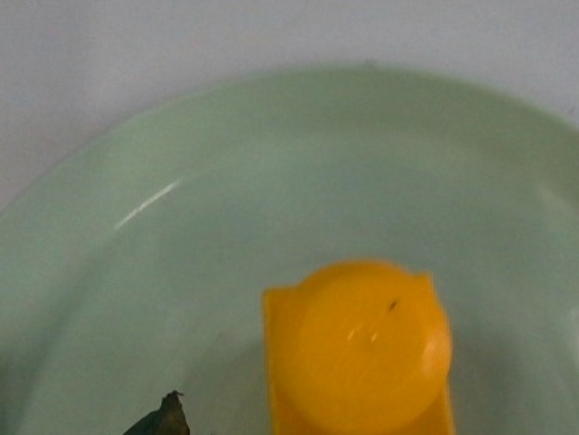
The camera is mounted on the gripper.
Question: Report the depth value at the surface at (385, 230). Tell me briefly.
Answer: Close to 15.0 cm.

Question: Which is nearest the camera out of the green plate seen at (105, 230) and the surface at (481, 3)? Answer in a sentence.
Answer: The nearer one is the green plate seen at (105, 230).

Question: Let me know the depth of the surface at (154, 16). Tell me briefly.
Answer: Around 19.1 cm.

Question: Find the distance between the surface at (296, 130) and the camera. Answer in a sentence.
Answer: The camera is 15.8 cm from the surface at (296, 130).

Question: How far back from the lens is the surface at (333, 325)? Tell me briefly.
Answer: 8.8 cm.

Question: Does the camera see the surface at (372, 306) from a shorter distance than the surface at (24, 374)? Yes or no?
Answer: Yes.

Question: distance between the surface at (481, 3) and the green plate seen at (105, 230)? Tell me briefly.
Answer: Close to 12.4 cm.

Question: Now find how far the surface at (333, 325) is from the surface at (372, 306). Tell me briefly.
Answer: Looks like 0.6 cm.

